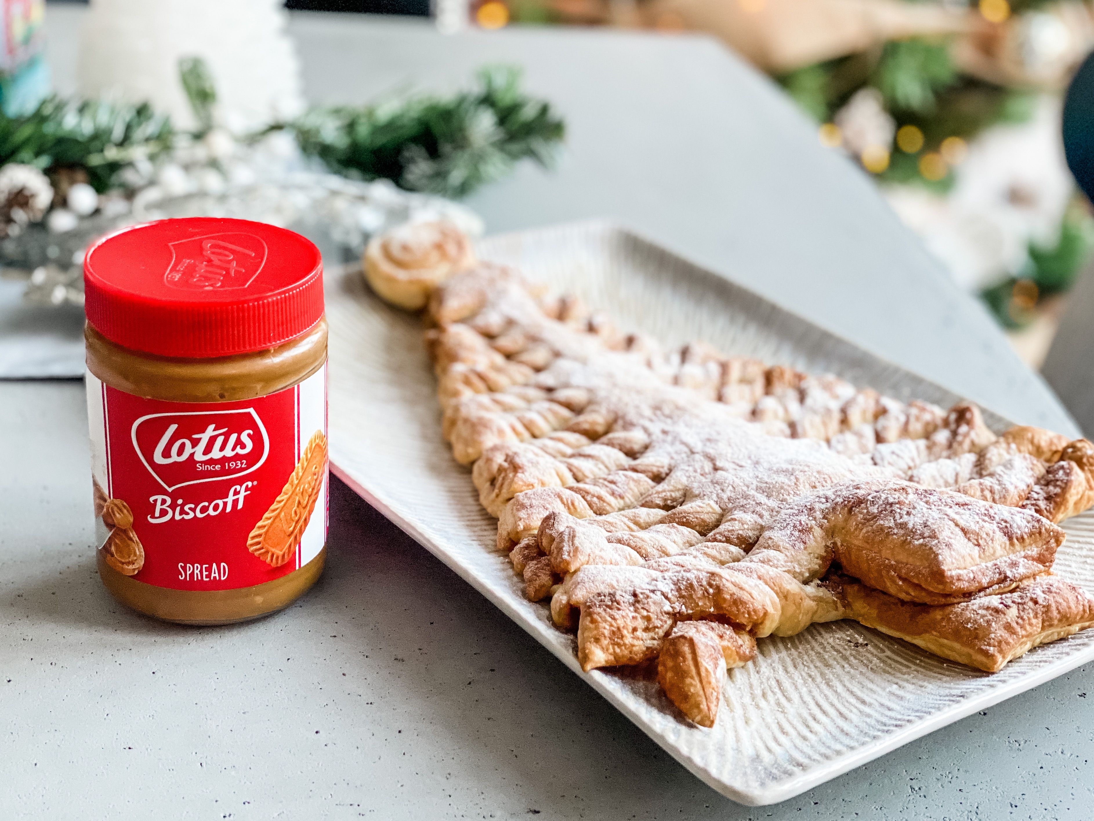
1. I need the actual distance from the red jar label at 209,485 to the red plastic lid at 204,287, not the on-screen one. Answer in centimetres.
6.2 centimeters.
2. Which is farther out, the surface at 652,625 or the surface at 5,417?
The surface at 5,417.
3. Find the distance between the red jar label and the camera. Answer in centimetres.
50.1 centimeters.
4. From this vantage point, how far off is the red plastic lid, in centimetres?
49.4 centimeters.
5. the surface at 502,389 or the surface at 533,588 nearer to camera
The surface at 533,588.
6. Measure the straight-line distance from the surface at 652,625 to the surface at 502,389. Answer in centimetres.
18.3 centimeters.
7. how far is the surface at 5,417 from the surface at 533,588 in real life
Answer in centimetres.
26.4 centimeters.
